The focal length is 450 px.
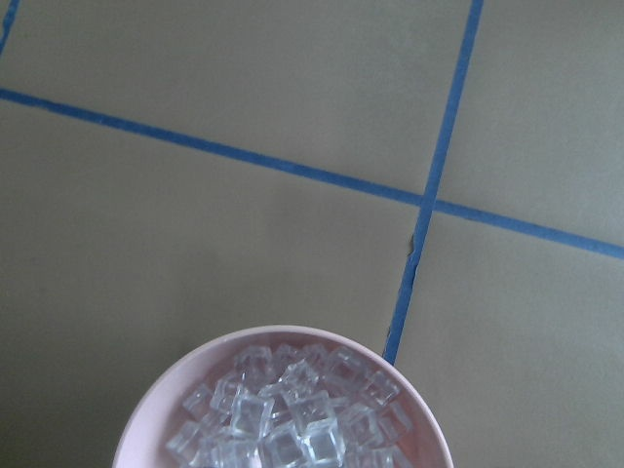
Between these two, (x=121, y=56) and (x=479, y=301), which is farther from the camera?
(x=121, y=56)

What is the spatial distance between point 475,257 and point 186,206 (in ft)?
0.800

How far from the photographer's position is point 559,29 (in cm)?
38.9

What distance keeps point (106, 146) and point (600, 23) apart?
0.441 metres

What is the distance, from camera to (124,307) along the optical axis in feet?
1.227

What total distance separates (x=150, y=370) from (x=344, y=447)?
0.567 ft

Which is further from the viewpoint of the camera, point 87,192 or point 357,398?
point 87,192

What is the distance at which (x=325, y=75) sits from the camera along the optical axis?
39.2cm

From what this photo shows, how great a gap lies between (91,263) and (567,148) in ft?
1.349

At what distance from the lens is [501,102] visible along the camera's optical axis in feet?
1.256

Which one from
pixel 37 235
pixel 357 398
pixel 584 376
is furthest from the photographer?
pixel 37 235

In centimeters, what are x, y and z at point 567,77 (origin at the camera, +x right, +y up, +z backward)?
(21.7, 13.2, -38.3)

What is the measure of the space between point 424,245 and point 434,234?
1.2cm

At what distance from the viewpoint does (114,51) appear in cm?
40.2

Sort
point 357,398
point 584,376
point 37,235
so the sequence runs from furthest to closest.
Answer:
point 37,235 > point 584,376 > point 357,398

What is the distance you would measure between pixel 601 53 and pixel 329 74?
9.21 inches

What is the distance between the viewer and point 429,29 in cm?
39.3

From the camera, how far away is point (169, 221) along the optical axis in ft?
1.250

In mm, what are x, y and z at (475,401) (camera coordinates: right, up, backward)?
(128, -133, -355)

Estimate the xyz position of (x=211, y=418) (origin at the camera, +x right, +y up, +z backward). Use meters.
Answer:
(-0.072, -0.131, -0.316)

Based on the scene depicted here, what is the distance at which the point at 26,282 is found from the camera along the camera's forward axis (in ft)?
1.243

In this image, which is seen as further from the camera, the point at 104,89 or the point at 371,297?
the point at 104,89

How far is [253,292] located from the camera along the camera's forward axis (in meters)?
0.371
